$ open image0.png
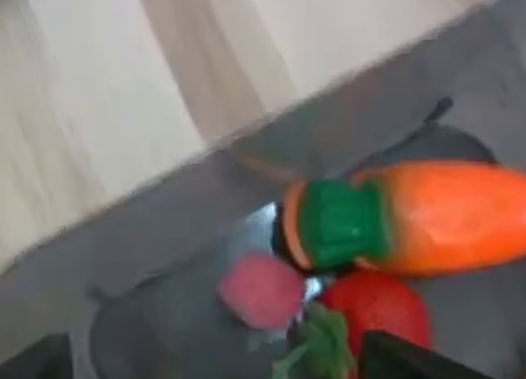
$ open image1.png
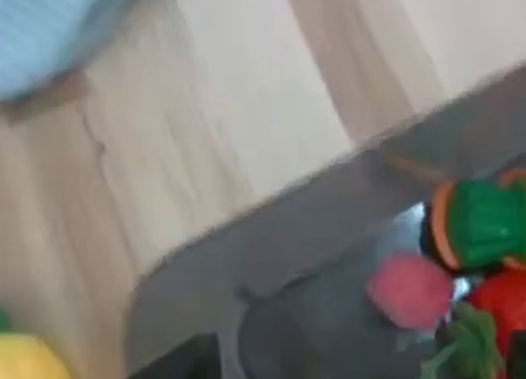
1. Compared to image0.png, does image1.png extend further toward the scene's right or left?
Left.
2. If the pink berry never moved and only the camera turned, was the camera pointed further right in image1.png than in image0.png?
No.
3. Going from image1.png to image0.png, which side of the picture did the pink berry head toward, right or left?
Left.
